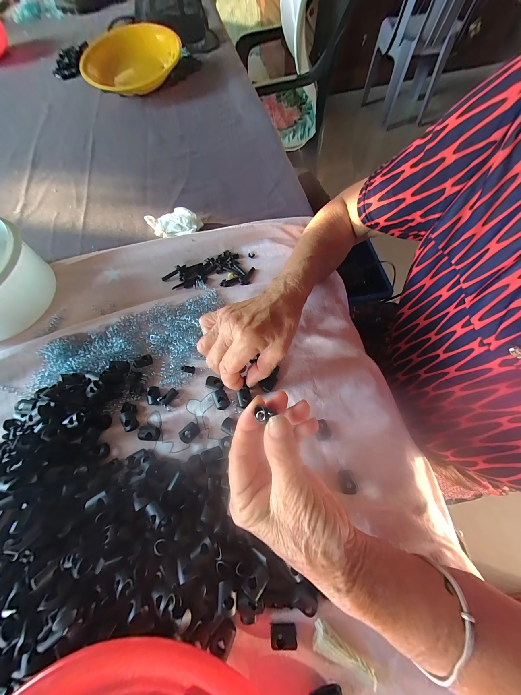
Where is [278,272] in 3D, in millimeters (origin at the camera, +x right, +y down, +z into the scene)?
(26, -111, 335)

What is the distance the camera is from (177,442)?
9.49 inches

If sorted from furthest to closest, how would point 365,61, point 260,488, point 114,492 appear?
point 365,61, point 114,492, point 260,488

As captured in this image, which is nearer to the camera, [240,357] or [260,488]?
[260,488]

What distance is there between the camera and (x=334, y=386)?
25.5 cm

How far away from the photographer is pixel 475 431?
25.8 cm

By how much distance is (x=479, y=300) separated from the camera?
0.21 metres

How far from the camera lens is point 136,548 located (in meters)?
0.19

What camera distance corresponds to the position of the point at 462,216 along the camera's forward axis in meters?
0.21

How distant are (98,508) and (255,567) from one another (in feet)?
0.46

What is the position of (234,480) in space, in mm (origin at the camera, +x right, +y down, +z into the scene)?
(-18, 95, 163)

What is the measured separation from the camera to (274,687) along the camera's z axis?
16.5 centimetres

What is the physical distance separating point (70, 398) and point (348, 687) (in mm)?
338

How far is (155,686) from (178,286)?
0.37m

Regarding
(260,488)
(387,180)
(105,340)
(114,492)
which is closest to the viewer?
(260,488)

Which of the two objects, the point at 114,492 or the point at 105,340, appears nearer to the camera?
the point at 114,492

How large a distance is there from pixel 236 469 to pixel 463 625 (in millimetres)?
170

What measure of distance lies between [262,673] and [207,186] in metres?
0.59

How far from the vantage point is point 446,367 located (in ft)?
0.89

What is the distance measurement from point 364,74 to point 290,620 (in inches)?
83.94

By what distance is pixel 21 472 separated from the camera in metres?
0.20

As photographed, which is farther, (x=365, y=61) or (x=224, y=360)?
(x=365, y=61)

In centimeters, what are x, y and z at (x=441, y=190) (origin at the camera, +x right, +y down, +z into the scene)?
(16.8, -14.6, 21.2)
